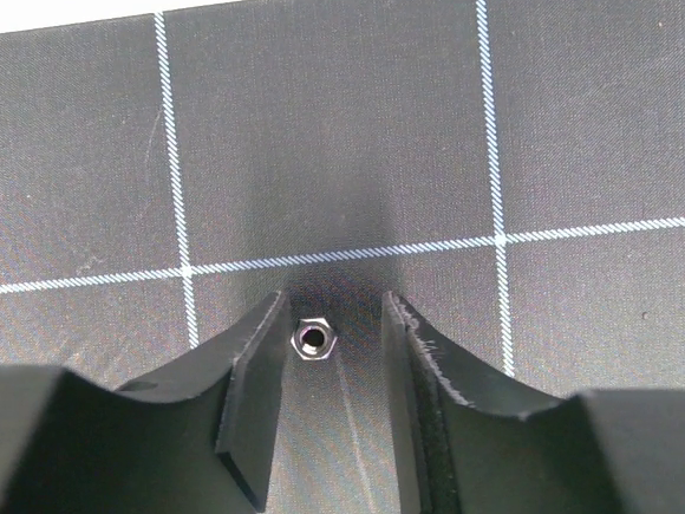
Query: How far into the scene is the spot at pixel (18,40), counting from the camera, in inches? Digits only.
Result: 5.9
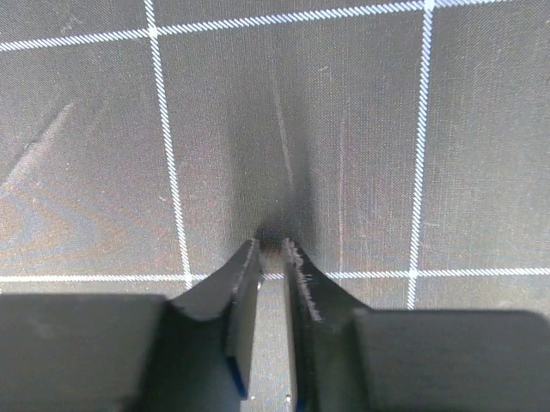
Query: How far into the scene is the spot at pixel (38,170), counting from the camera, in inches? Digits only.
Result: 5.9
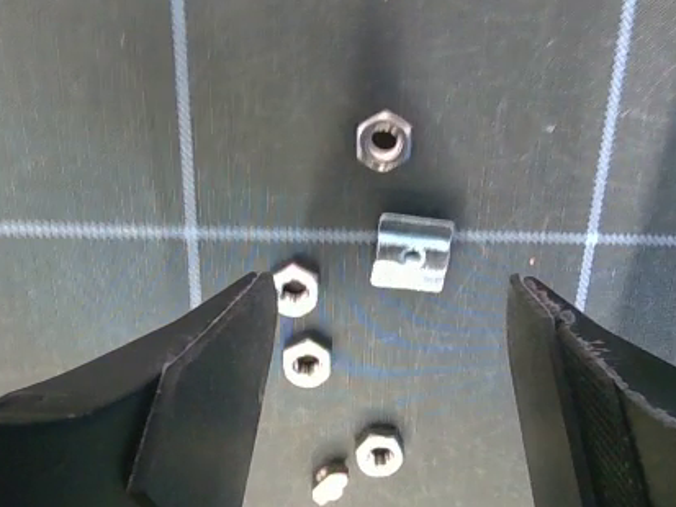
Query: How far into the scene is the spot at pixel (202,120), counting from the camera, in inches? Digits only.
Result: 6.3
